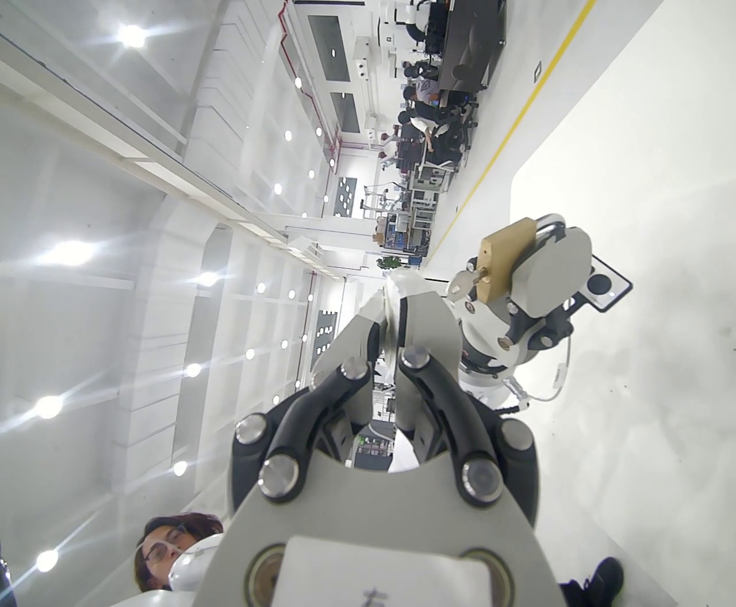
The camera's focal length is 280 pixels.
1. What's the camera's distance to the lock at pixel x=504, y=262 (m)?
0.21 metres.
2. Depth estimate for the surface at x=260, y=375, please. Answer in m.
6.40 metres.
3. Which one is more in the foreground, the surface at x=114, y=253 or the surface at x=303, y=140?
The surface at x=114, y=253.
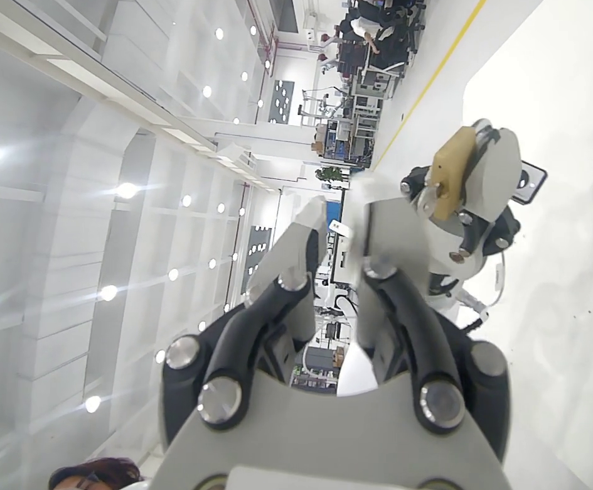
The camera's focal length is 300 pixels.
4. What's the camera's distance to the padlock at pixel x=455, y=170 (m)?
0.16 metres.
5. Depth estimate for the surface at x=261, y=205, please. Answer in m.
6.86 metres.
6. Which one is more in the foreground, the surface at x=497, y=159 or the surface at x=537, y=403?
The surface at x=497, y=159.
